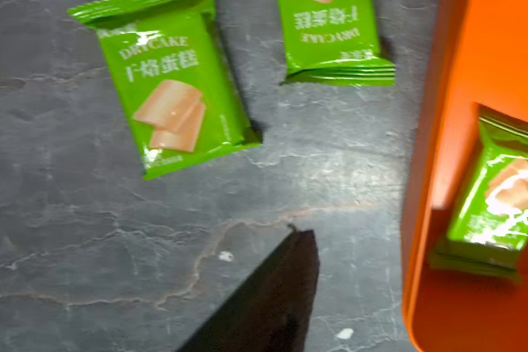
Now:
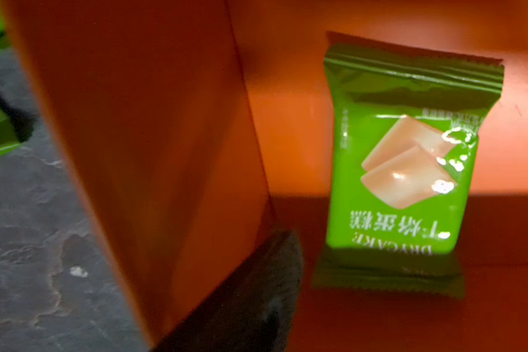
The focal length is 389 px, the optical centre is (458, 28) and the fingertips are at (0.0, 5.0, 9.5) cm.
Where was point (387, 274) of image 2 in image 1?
[477, 263]
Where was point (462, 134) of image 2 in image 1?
out of view
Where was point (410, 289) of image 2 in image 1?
[490, 274]
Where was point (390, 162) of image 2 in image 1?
[504, 185]
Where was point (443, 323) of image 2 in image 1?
[506, 298]
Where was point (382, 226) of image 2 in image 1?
[486, 227]
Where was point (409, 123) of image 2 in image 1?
[521, 161]
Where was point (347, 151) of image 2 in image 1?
[482, 175]
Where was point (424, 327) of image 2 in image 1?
[499, 301]
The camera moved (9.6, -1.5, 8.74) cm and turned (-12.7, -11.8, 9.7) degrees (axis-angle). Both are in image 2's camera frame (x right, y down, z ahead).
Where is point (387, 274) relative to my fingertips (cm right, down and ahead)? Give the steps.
In image 1: (477, 263)
Lens distortion: small
Corrected for the turn = (477, 263) rotated by (12.7, 11.8, -9.7) degrees = (584, 152)
Parallax in x = 584 − 387 = 197 px
Pixels from centre = 584 − 458 = 126 px
Depth = (focal length × move right − pixels from centre × move ahead) / parallax = (389 × 9.6 − 126 × 8.74) / 197 = (3734.4 − 1101.24) / 197 = 2633.16 / 197 = 13.4 cm
Right of the camera ≈ -2.4 cm
Down from the camera ≈ 8.0 cm
Offset = (right, down, depth) − fingertips = (-2.4, 8.0, 13.4) − (0.0, 5.0, 9.5) = (-2.4, 3.0, 3.9) cm
Would closing now pinch that exact spot? no
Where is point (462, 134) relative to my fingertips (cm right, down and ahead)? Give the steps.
In image 1: out of view, so can't triangulate
Depth ≈ 11.5 cm
Right of the camera ≈ 0.1 cm
Down from the camera ≈ 2.9 cm
Offset = (right, down, depth) − fingertips = (0.1, 2.9, 11.5) − (0.0, 5.0, 9.5) = (0.1, -2.1, 2.0) cm
Would closing now pinch that exact spot? no
